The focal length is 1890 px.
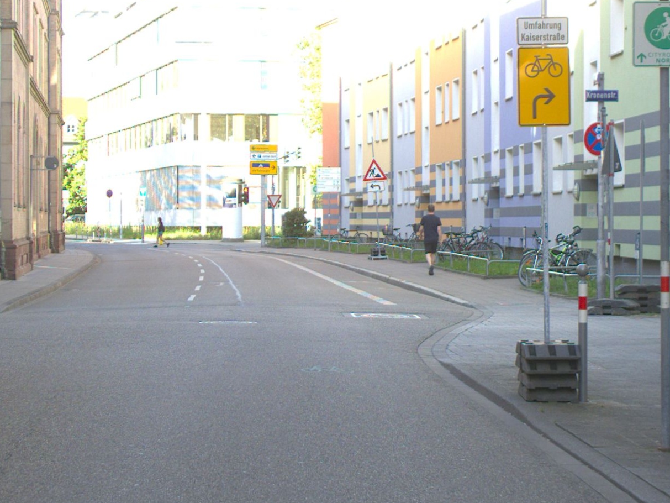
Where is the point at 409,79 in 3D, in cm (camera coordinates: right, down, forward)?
(310, -714, 7900)

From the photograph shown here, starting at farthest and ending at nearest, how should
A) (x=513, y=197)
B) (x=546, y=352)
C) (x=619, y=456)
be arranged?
(x=513, y=197), (x=546, y=352), (x=619, y=456)

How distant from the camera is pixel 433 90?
240ft

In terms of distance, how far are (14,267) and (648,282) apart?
15.5 meters

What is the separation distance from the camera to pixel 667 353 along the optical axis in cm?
2161

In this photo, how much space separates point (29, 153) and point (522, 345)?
23287 millimetres

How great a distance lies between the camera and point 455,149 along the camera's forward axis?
68.4 metres

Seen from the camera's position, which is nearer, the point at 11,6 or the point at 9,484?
the point at 9,484

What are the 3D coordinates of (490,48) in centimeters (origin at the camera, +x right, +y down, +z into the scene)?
(504, -656, 6162)

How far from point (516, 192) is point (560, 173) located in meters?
7.79

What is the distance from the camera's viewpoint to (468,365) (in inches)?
789

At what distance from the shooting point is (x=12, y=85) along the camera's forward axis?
43.5 m

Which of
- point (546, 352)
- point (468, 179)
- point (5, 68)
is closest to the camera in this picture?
point (546, 352)

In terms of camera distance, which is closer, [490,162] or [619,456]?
[619,456]

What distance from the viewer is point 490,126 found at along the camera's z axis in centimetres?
6142

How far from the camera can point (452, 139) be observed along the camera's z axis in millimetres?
69250

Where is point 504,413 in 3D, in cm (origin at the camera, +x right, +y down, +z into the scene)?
(139, 132, 1560)

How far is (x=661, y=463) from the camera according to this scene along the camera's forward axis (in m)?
12.5

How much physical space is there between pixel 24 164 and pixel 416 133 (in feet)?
116

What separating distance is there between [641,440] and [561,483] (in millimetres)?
2161

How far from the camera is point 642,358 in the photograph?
2084cm

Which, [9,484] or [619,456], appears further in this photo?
[619,456]

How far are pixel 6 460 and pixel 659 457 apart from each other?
14.4ft
